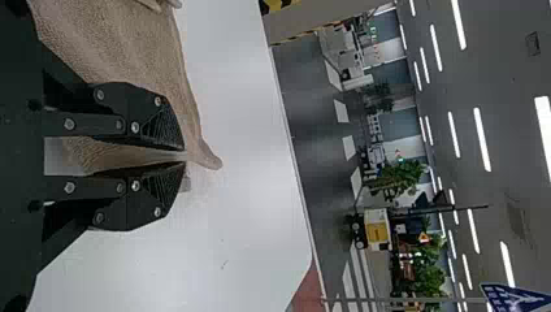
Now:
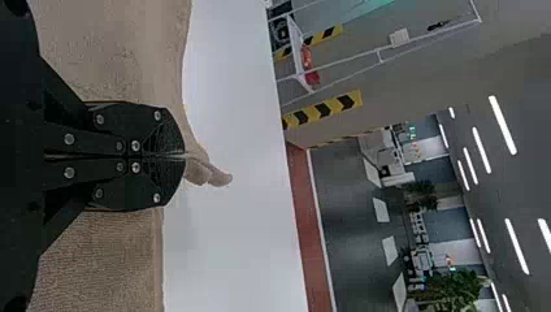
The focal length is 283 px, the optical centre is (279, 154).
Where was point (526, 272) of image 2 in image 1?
[458, 155]
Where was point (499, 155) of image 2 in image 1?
[450, 51]
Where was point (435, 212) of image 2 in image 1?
[390, 113]
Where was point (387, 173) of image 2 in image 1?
[348, 76]
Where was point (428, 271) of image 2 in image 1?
[380, 163]
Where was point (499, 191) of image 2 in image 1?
[447, 88]
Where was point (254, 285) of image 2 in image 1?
[246, 97]
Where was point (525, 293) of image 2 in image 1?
[455, 172]
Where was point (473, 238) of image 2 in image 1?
[420, 134]
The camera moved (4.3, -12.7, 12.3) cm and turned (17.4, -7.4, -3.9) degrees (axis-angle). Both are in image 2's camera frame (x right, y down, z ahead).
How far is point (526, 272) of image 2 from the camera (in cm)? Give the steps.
Match in image 1: (458, 155)
Lens distortion: small
Without the rotation = (458, 155) rotated by (-17.4, 7.4, 3.9) degrees = (524, 265)
Parallax in y = 265 - 272 = -7 px, too small to triangulate
Estimated depth ≈ 636.1 cm
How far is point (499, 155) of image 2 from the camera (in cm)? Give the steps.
Match in image 1: (450, 51)
Lens distortion: small
Without the rotation = (450, 51) rotated by (-17.4, 7.4, 3.9) degrees = (497, 149)
Parallax in y = 149 - 155 = -6 px, too small to triangulate
Estimated depth ≈ 597.9 cm
